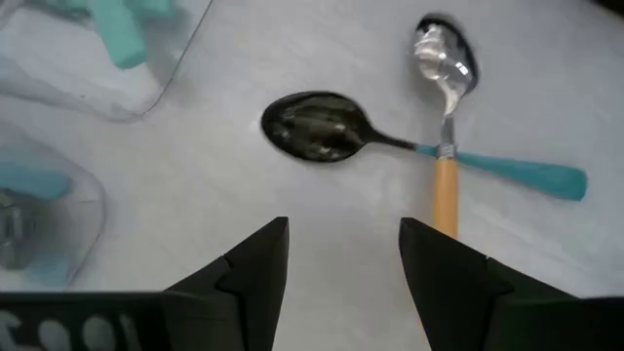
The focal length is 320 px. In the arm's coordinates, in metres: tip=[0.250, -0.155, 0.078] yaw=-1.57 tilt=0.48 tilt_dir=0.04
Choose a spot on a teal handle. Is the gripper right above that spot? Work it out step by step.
Teal handle: pixel (556, 179)
Spot straight below the gripper: (335, 223)
Offset right in the picture ~ 0.137 m
Offset up in the picture ~ 0.027 m
Picture right, in the arm's axes = (cos(yaw), sin(yaw)) = (cos(-1.57), sin(-1.57)) = (0.001, -1.000)
Picture up, in the arm's axes = (-sin(yaw), cos(yaw)) = (1.000, 0.001)
Move = offset right * picture right + offset up * picture up = 0.137 * (0.001, -1.000) + 0.027 * (1.000, 0.001) = (0.027, -0.137) m
Target = tip + move = (0.250, -0.155) + (0.027, -0.137) = (0.277, -0.292) m
Distance to move = sqrt(0.027**2 + (-0.137)**2) = 0.140 m
Lined up (within 0.02 m)? 0.140 >= 0.02, so no
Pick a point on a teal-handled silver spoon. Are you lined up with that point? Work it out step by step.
Teal-handled silver spoon: pixel (317, 126)
Spot straight below the gripper: (335, 223)
Offset right in the picture ~ -0.011 m
Offset up in the picture ~ 0.058 m
Picture right, in the arm's axes = (cos(yaw), sin(yaw)) = (cos(-1.57), sin(-1.57)) = (0.001, -1.000)
Picture up, in the arm's axes = (-sin(yaw), cos(yaw)) = (1.000, 0.001)
Move = offset right * picture right + offset up * picture up = -0.011 * (0.001, -1.000) + 0.058 * (1.000, 0.001) = (0.058, 0.011) m
Target = tip + move = (0.250, -0.155) + (0.058, 0.011) = (0.308, -0.144) m
Distance to move = sqrt(0.058**2 + 0.011**2) = 0.059 m
Lined up (within 0.02 m)? 0.059 >= 0.02, so no
